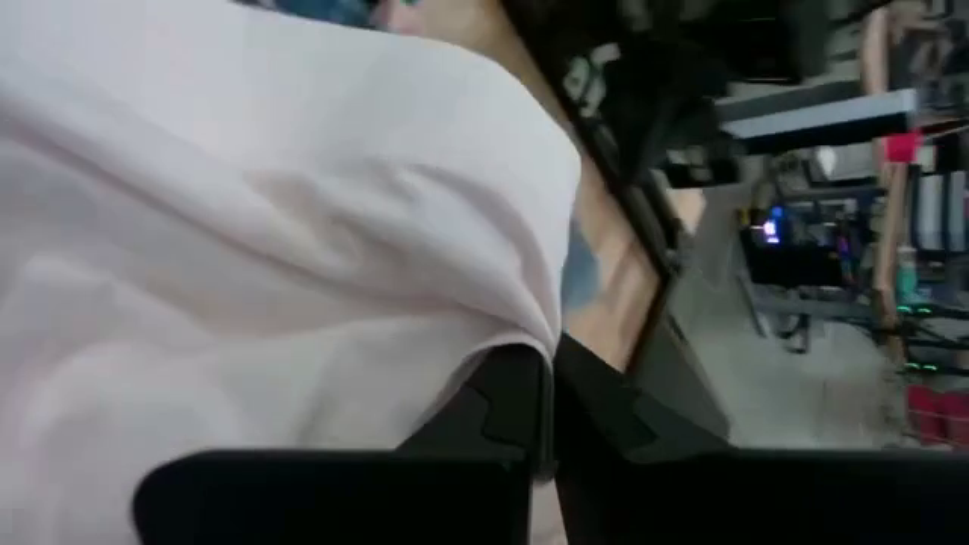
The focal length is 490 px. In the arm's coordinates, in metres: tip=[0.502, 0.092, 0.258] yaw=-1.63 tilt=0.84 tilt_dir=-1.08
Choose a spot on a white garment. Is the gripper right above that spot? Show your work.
White garment: pixel (507, 333)
Going straight down, the gripper lands at: (201, 315)
Offset right in the picture ≈ -0.011 m (measured parallel to the ground, though from here the point appears right of the landing spot)
Offset up in the picture ≈ 0.006 m (measured parallel to the ground, though from here the point appears below the landing spot)
Picture right, in the arm's axes = (cos(yaw), sin(yaw)) = (cos(-1.63), sin(-1.63)) = (-0.059, -0.998)
Picture up, in the arm's axes = (-sin(yaw), cos(yaw)) = (0.998, -0.059)
Move = offset right × picture right + offset up × picture up = -0.011 × (-0.059, -0.998) + 0.006 × (0.998, -0.059) = (0.007, 0.011) m
New position = tip + move = (0.502, 0.092) + (0.007, 0.011) = (0.509, 0.103) m
Length of the move = √(0.007² + 0.011²) = 0.013 m
Lined up (within 0.02 m)? 0.013 < 0.02, so yes
